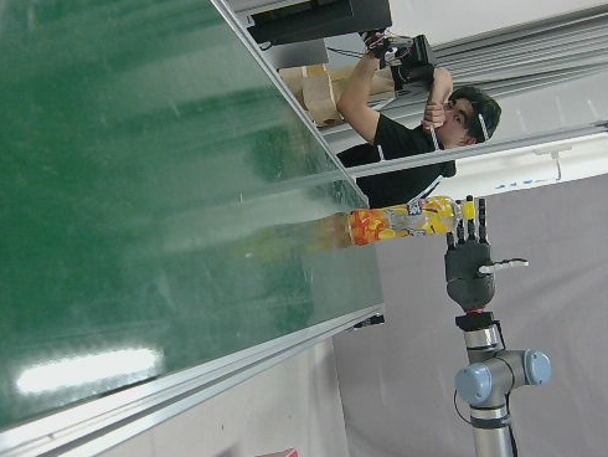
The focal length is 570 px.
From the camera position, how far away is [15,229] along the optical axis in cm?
16.9

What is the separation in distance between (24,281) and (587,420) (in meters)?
1.70

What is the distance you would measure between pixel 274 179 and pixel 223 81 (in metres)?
0.13

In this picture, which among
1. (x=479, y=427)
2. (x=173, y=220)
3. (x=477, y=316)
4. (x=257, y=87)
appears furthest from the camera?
(x=477, y=316)

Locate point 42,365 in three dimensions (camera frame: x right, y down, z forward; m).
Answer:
(-0.079, 0.042, 0.175)

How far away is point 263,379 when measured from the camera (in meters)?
1.03

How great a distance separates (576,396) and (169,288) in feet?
5.20

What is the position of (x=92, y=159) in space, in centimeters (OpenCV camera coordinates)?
(-8.0, -2.6, 21.6)

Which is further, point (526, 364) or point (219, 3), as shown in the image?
point (526, 364)

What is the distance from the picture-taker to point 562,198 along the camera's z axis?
1607 millimetres

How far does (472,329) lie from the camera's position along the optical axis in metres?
1.30

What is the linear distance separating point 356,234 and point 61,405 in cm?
89.9

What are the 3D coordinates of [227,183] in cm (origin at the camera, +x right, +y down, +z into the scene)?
(-5.1, -3.0, 38.1)

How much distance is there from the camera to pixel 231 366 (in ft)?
1.10

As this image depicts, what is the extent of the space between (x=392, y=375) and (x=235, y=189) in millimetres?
1404

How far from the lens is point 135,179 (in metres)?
0.25

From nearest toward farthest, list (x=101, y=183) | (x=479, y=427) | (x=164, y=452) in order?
(x=101, y=183), (x=164, y=452), (x=479, y=427)

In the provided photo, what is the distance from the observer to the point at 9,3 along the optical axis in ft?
0.60

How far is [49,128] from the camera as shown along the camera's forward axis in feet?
0.63

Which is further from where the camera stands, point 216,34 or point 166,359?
point 216,34

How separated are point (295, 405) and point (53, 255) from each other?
1088 mm

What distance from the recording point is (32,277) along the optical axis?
6.85 inches

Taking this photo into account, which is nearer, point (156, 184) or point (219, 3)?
point (156, 184)
